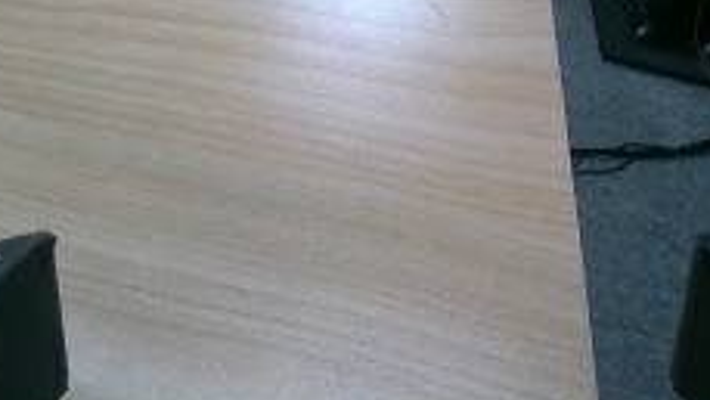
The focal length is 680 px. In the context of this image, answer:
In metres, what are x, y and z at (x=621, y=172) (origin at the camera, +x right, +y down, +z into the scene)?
(0.423, -0.044, 1.102)

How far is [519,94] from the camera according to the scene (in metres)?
0.169

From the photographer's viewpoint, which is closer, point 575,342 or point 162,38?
point 575,342

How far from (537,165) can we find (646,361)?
0.840 metres

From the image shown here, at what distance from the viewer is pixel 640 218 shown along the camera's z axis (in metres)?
1.047

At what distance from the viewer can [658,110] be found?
121.5cm

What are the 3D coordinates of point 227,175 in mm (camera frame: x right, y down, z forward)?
(-26, -5, 134)

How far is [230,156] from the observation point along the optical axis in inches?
5.40

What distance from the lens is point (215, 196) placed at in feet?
0.428

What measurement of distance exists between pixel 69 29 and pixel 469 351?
11.1cm

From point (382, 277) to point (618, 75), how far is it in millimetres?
1242

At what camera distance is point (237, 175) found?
0.135 m

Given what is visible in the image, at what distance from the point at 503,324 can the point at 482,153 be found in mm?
43

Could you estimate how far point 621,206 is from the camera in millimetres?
1054

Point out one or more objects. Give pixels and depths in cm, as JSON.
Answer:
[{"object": "tabletop", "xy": [249, 103], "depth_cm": 14.7}]

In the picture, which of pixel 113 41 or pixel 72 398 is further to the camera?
pixel 113 41

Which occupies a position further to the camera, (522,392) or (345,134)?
(345,134)

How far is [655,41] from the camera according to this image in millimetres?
1310
